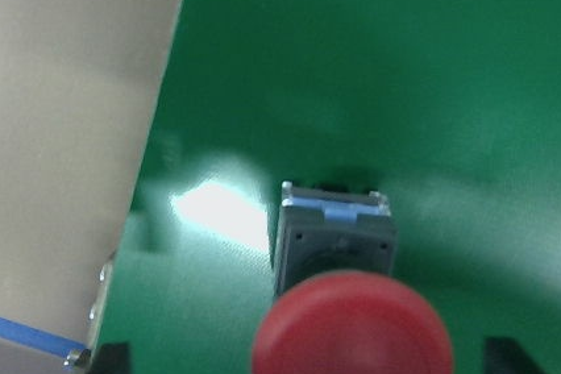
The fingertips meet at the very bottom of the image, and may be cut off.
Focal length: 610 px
For a straight-on approach to the red button, shift the end effector 1.2 cm to the right and 0.5 cm up.
The distance from the camera to the red button is 15.0 cm.
